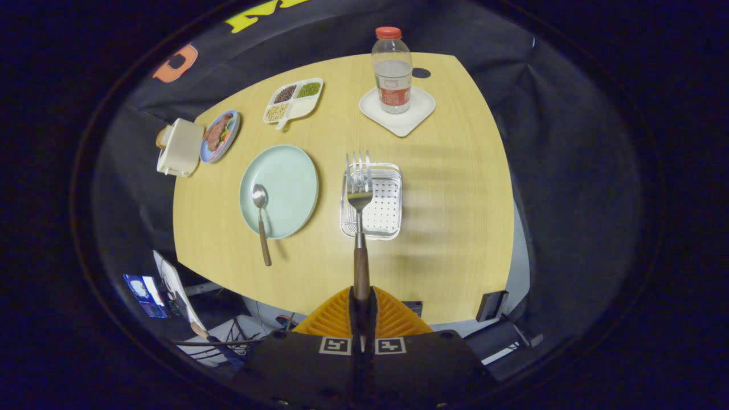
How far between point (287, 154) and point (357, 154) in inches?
5.82

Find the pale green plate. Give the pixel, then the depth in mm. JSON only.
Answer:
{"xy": [287, 177], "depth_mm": 343}

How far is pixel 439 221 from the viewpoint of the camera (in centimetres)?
30.2

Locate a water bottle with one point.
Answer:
[392,71]

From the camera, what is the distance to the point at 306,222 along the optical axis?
1.095ft

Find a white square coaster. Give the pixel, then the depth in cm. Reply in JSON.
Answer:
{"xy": [418, 111], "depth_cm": 32.0}

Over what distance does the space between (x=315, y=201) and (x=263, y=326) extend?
1.677 meters

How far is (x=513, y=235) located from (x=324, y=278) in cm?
38.6

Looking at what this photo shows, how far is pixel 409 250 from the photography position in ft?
0.999

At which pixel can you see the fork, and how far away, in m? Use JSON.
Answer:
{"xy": [360, 197], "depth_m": 0.169}

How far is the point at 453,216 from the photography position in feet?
0.983

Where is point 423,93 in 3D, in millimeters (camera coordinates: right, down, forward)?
(121, -297, 321)

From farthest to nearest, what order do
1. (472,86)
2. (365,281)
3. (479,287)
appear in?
1. (472,86)
2. (479,287)
3. (365,281)

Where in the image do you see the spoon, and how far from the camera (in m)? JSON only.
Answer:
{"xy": [261, 219], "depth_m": 0.325}

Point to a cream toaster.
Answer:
(180,146)

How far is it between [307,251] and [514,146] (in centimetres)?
100.1

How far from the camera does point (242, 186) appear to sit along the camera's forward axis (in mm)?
340

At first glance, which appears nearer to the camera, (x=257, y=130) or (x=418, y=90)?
(x=418, y=90)

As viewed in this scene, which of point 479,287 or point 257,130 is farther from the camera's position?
point 257,130

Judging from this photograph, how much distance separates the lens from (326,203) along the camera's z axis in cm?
33.2

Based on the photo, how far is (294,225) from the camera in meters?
0.327

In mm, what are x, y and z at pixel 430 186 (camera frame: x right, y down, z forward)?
(107, -43, 310)

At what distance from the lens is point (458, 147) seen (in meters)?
0.309
